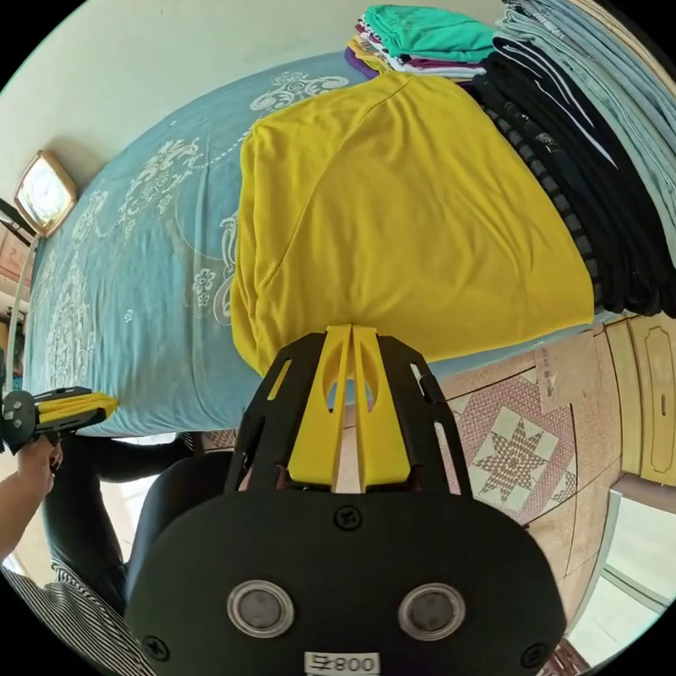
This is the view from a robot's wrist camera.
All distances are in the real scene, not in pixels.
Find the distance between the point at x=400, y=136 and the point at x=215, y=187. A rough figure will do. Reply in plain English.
The actual distance between the point at x=400, y=136 and the point at x=215, y=187 is close to 11 in.
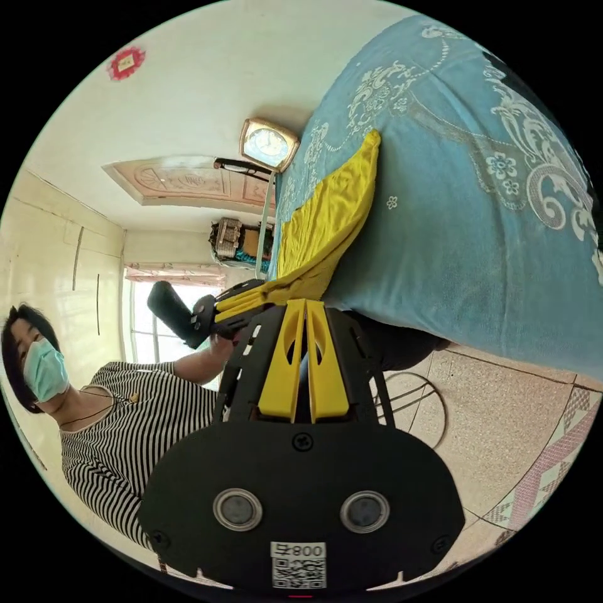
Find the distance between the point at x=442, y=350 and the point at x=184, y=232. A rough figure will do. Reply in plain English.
The actual distance between the point at x=442, y=350 and the point at x=184, y=232 is close to 142 in.
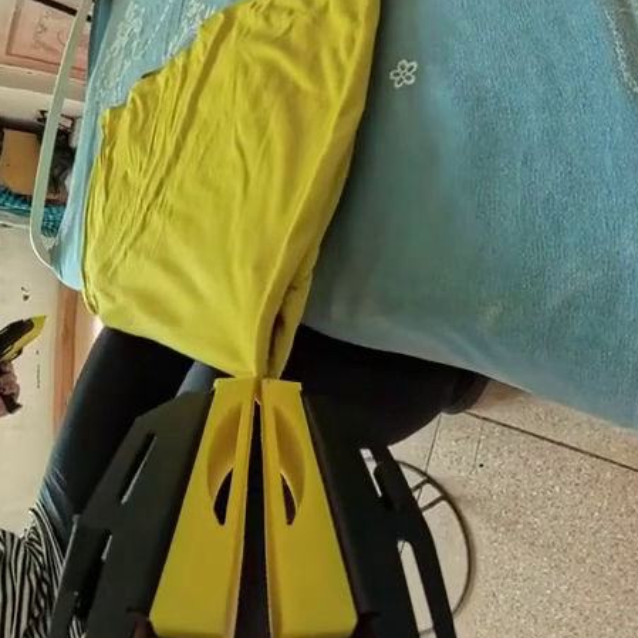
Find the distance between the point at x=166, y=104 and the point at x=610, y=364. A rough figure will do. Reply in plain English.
The actual distance between the point at x=166, y=104 and the point at x=610, y=364 is close to 23 in.
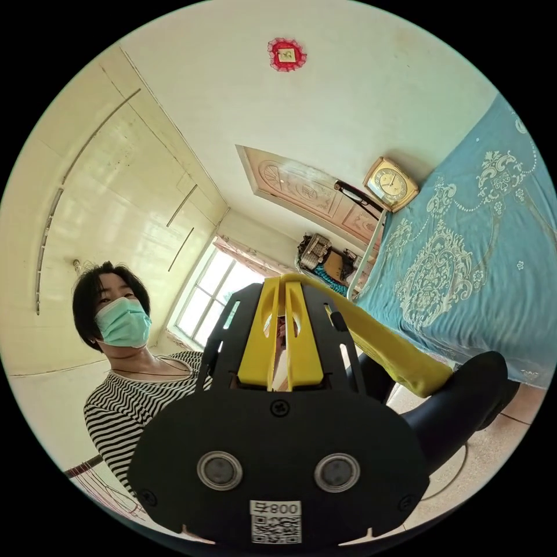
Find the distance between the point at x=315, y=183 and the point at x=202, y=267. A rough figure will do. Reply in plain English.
The actual distance between the point at x=315, y=183 and the point at x=202, y=267 is close to 121 in.
